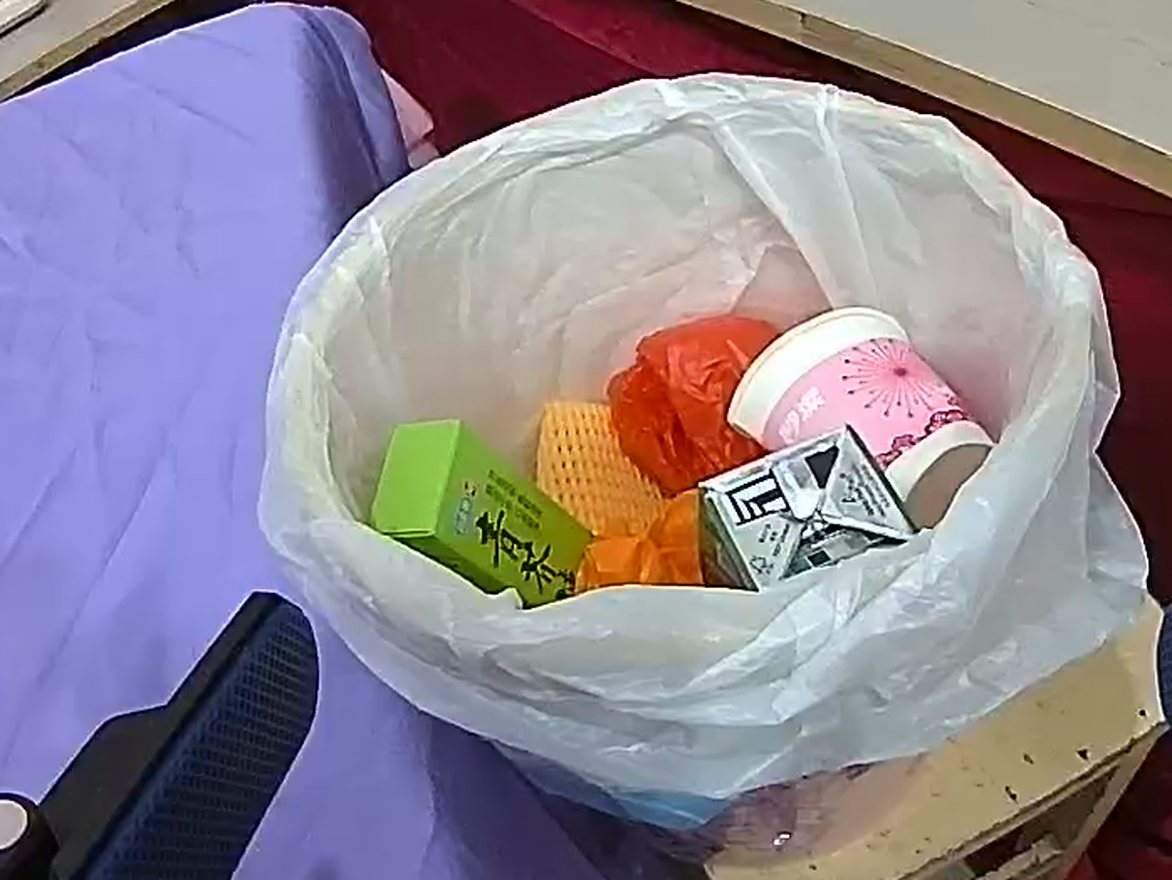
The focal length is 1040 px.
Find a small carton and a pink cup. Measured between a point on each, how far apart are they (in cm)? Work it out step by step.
Small carton: at (800, 513), depth ≈ 26.9 cm
Pink cup: at (850, 388), depth ≈ 36.9 cm
Offset across the image ≈ 3.5 cm
Depth offset = 36.9 − 26.9 = 10.0 cm
Distance = √(offset across the image² + depth offset²) = √(3.5² + 10.0²) = 10.6 cm
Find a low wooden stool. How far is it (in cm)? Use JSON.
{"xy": [951, 798], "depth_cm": 43.4}
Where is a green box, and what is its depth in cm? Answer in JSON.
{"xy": [479, 506], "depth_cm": 30.7}
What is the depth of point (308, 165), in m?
0.449
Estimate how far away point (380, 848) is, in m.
0.226
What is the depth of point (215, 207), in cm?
43.2
